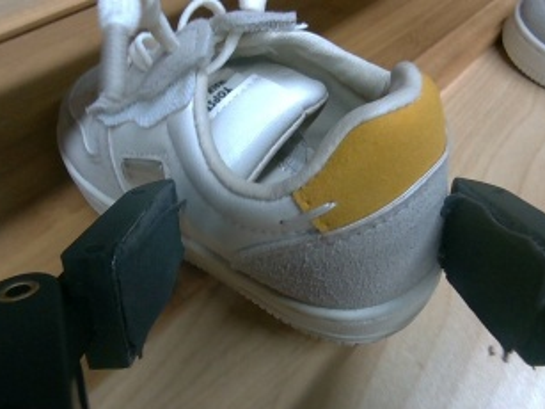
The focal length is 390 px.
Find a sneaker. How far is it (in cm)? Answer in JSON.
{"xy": [292, 134], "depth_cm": 11.3}
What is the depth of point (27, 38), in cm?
24.2
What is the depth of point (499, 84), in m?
0.211
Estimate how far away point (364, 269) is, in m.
0.091
